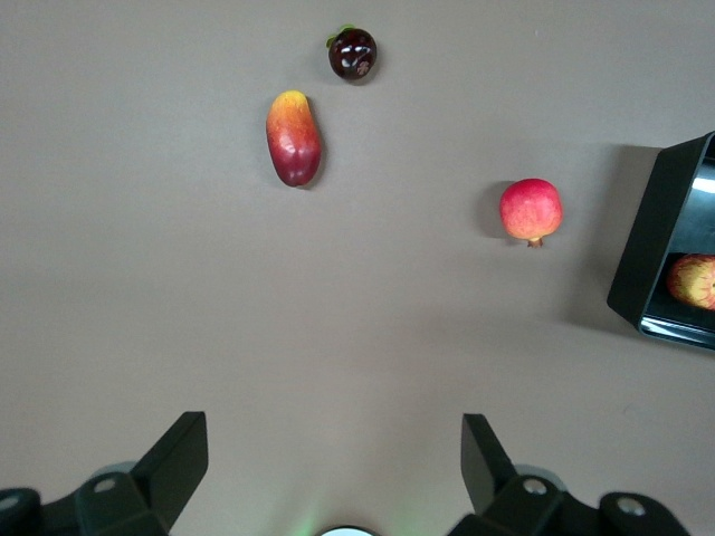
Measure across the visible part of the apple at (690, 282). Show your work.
Real span: about 6.4 cm
Edges: (690, 255), (690, 305)
Apparent span = 305 - 255 = 50 px
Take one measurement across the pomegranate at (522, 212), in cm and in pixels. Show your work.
Real span: about 7.4 cm
Edges: (499, 212), (562, 212)
Apparent span = 562 - 499 = 63 px
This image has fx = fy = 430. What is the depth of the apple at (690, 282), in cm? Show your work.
Depth = focal length * real span / apparent span = 430 * 6.4 / 50 = 55.0 cm
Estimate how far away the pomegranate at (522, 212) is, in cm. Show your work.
Depth = focal length * real span / apparent span = 430 * 7.4 / 63 = 50.5 cm
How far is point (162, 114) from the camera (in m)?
0.610
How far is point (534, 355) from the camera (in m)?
0.631
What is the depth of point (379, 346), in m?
0.649
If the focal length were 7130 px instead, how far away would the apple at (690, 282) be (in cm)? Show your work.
Depth = focal length * real span / apparent span = 7130 * 6.4 / 50 = 912.6 cm
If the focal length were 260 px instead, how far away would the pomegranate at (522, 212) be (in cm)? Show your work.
Depth = focal length * real span / apparent span = 260 * 7.4 / 63 = 30.5 cm
